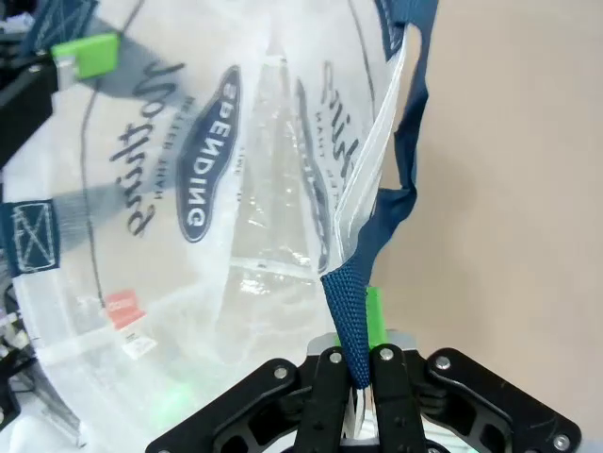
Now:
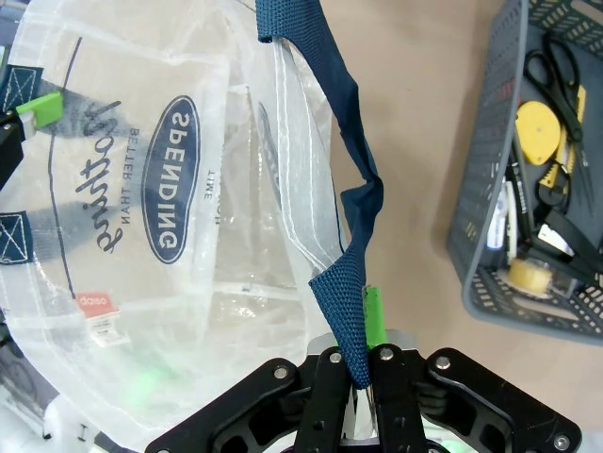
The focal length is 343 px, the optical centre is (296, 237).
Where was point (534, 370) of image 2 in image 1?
[553, 371]
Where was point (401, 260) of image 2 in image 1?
[414, 266]
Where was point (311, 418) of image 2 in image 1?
on the gripper
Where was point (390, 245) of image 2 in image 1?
[403, 253]
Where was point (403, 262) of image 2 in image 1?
[416, 269]
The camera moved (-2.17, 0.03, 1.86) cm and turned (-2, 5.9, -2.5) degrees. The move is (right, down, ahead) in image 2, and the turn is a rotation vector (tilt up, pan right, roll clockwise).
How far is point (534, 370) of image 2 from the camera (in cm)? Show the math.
Match in image 1: (553, 371)
Lens distortion: too large to triangulate
Estimated depth: about 33.1 cm
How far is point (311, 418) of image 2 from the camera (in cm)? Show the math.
Match in image 1: it moves with the camera, so can't triangulate
Estimated depth: about 7.7 cm
